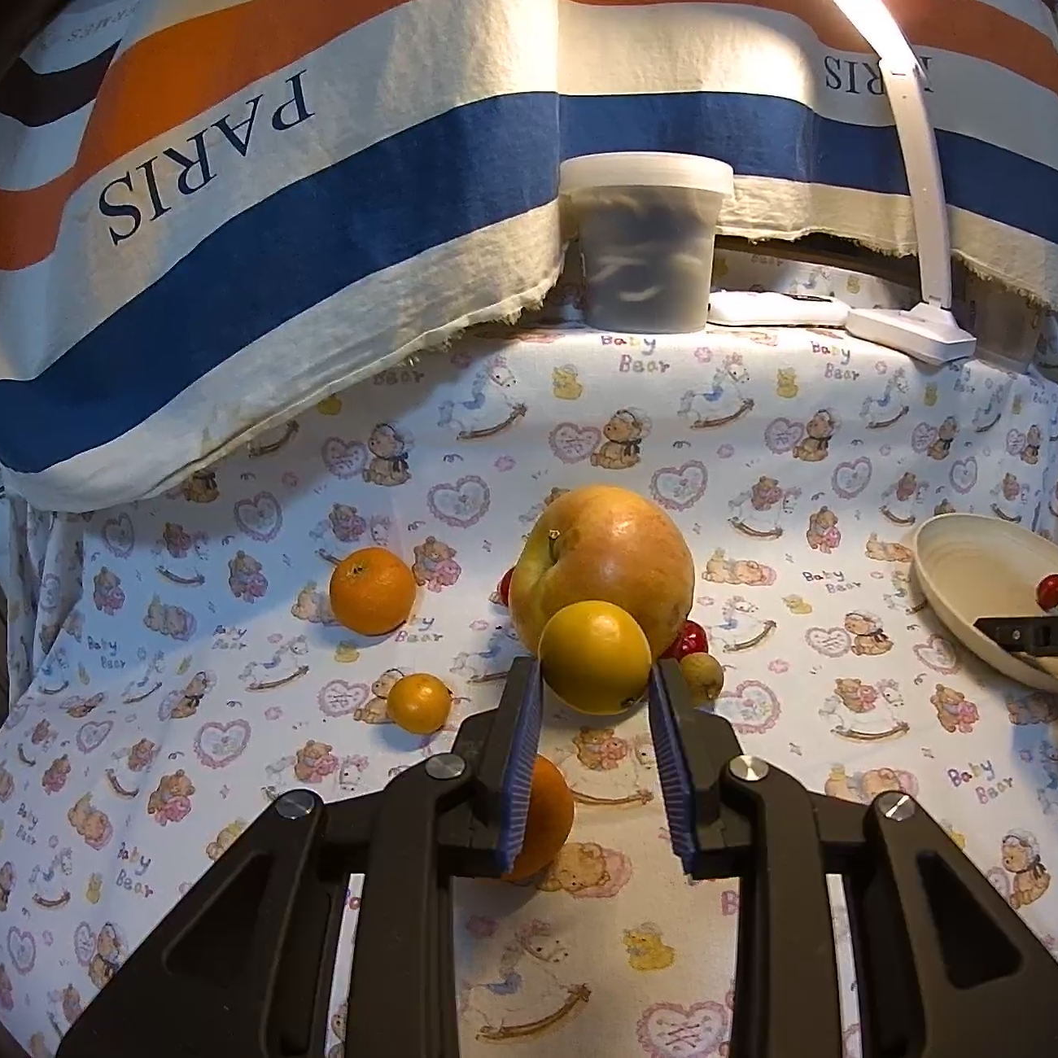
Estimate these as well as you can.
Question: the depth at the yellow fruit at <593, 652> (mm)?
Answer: 117mm.

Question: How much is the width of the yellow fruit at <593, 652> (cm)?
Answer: 2.9cm.

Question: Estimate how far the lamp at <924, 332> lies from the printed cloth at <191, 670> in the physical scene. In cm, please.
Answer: 53.3cm.

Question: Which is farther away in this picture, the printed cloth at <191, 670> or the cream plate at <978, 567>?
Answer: The cream plate.

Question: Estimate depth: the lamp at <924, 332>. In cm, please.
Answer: 26.7cm.

